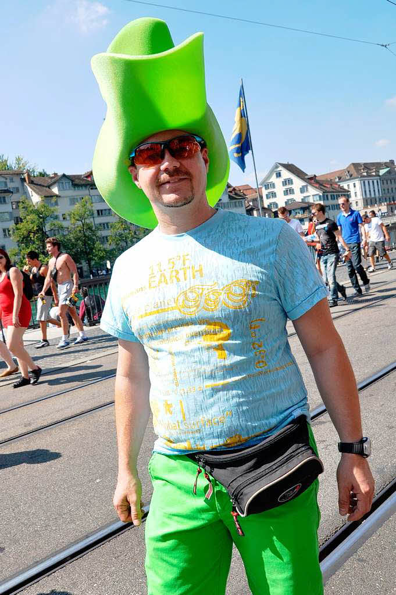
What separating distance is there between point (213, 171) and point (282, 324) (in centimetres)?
73

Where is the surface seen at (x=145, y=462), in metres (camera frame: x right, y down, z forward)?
(-0.40, 1.28, 4.47)

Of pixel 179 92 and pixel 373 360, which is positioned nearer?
pixel 179 92

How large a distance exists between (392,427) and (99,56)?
3.72m

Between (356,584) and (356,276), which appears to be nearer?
(356,584)

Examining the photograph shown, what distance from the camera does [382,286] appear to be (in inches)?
540

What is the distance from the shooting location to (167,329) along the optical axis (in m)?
1.81

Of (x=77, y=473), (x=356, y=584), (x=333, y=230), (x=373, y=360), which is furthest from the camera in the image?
(x=333, y=230)

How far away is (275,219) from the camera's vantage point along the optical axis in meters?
1.82

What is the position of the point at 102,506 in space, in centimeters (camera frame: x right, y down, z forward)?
(-63, 138, 382)

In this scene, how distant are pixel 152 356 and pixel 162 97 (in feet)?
2.72

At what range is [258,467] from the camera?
1.66 metres

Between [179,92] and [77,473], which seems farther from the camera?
[77,473]

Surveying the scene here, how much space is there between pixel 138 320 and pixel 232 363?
1.19ft

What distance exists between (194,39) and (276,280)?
0.76 metres

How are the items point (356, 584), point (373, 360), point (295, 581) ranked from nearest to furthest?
1. point (295, 581)
2. point (356, 584)
3. point (373, 360)

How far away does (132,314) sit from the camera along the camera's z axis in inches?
76.2

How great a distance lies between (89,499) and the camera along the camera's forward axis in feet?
13.0

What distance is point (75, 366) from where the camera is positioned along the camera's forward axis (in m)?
9.47

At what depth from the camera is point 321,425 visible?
482cm

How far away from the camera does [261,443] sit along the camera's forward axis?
1692 millimetres

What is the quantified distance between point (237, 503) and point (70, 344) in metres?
10.8

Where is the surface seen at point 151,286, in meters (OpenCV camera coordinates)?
(-0.15, -0.04, 1.86)
